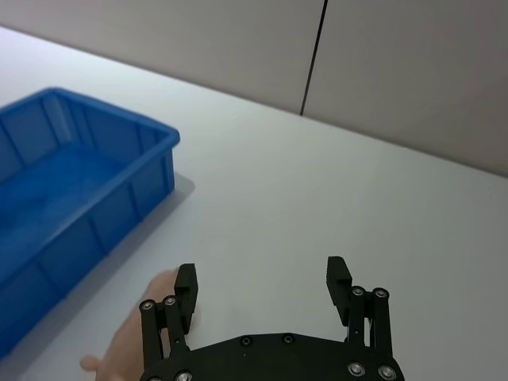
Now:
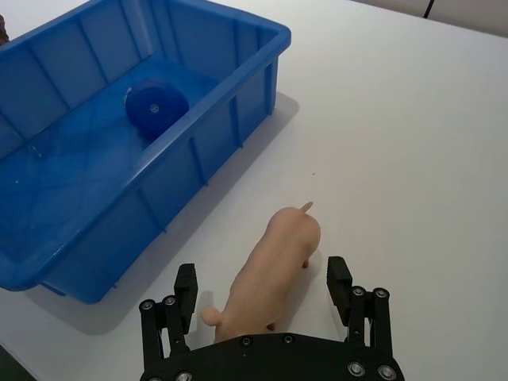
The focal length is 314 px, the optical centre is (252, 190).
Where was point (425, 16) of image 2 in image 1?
[301, 114]
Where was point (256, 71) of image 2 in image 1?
[148, 164]
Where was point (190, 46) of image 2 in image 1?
[104, 137]
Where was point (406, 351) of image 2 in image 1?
out of view
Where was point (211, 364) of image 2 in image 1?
on the gripper
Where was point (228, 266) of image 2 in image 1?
[120, 324]
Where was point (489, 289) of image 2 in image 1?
[324, 324]
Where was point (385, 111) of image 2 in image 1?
[262, 189]
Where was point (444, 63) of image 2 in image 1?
[310, 151]
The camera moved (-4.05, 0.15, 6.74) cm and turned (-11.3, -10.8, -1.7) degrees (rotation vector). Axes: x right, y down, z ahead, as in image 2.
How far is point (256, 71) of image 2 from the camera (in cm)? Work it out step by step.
Match in image 1: (148, 164)
Lens distortion: small
Without the rotation = (148, 164) rotated by (11.3, 10.8, 1.7) degrees = (210, 100)
Disparity in x = 210 - 256 = -46 px
Pixels from centre = 210 - 252 = -42 px
Depth = (focal length * move right - pixels from centre * move ahead) / disparity = (314 * (-4.05) - (-42) * 6.74) / (-46) = (-1271.7 - (-283.08)) / (-46) = -988.62 / (-46) = 21.5 cm
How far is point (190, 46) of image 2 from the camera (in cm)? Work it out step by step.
Match in image 1: (104, 137)
Lens distortion: small
Without the rotation = (104, 137) rotated by (11.3, 10.8, 1.7) degrees = (168, 73)
Disparity in y = 73 - 46 = 27 px
Pixels from centre = 73 - 190 = -117 px
Depth = (focal length * move down - pixels from centre * move ahead) / disparity = (314 * 0.15 - (-117) * 6.74) / 27 = (47.1 - (-788.58)) / 27 = 835.68 / 27 = 31.0 cm
